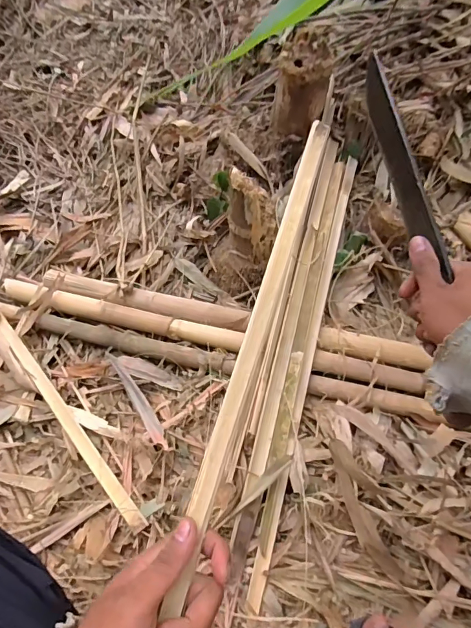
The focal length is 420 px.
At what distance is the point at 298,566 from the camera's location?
0.652m

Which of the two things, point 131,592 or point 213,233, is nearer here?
point 131,592

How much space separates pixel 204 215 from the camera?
3.712 ft

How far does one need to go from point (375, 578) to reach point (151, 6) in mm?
2448

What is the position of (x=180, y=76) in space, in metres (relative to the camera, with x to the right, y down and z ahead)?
(-0.195, -0.847, 1.506)

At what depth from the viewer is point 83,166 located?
127.8 cm

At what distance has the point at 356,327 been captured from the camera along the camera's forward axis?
2.806 ft

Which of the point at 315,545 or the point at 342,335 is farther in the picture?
the point at 342,335

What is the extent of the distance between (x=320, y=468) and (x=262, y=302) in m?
0.460

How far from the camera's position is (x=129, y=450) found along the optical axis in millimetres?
746

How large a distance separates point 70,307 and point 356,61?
100.7 centimetres

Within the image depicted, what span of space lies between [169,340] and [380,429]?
0.444m

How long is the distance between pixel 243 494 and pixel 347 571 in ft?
0.633

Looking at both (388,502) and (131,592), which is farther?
(388,502)

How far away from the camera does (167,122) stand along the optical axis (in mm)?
1375

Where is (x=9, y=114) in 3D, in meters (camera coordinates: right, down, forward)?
(-0.723, -0.639, 1.352)

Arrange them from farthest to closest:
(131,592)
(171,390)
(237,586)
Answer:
(171,390) → (237,586) → (131,592)

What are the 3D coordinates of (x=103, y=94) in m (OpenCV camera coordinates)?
(-0.458, -0.761, 1.464)

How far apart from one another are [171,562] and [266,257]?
68.7cm

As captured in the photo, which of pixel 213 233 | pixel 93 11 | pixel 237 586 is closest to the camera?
pixel 237 586

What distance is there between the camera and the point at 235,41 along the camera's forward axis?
1.496m

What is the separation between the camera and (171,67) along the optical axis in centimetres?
153.8

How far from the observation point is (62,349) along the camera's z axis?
88.4cm
